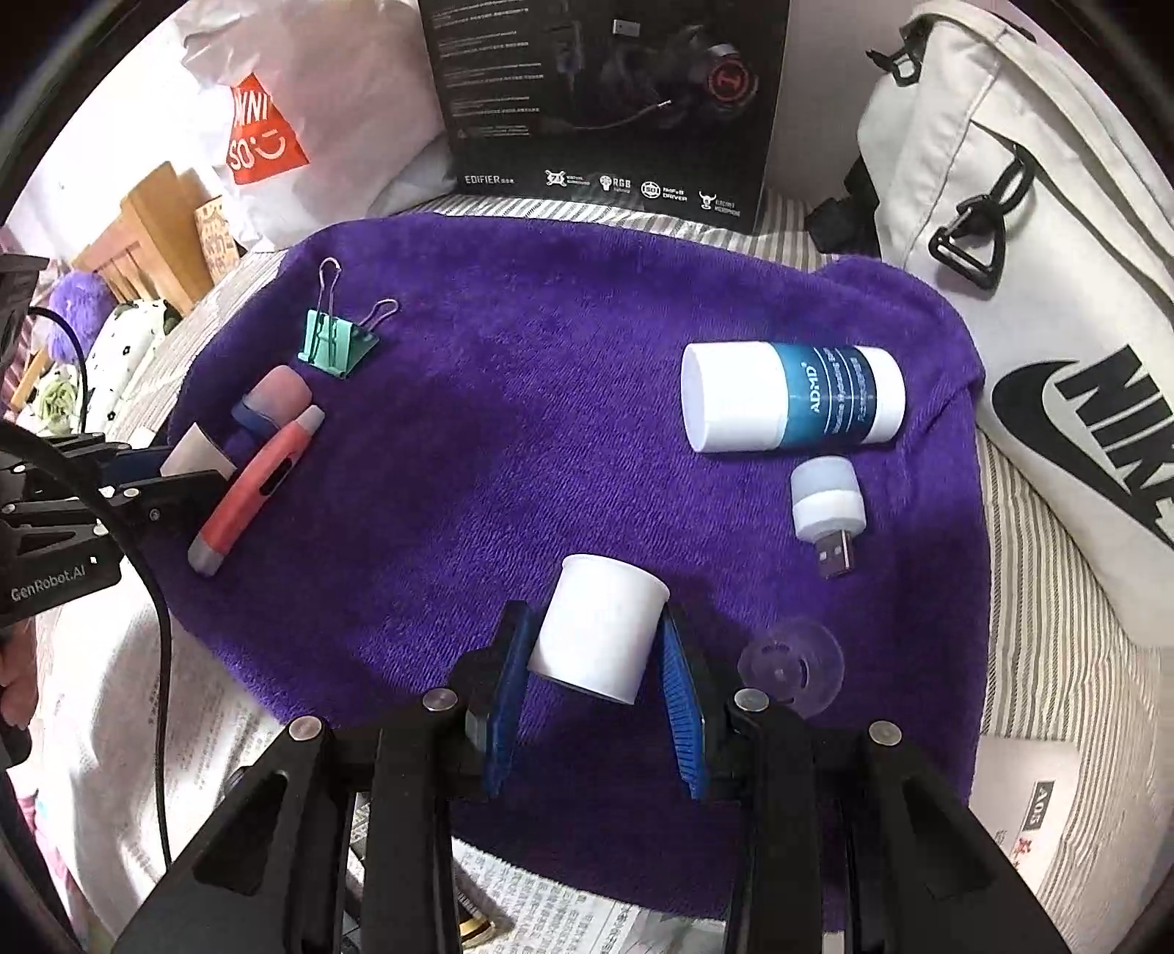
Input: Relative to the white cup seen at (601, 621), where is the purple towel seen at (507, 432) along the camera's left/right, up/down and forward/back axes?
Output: left by 1.3 in, then up by 2.1 in, then forward by 2.3 in
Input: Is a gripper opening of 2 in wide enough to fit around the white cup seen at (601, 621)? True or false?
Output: true
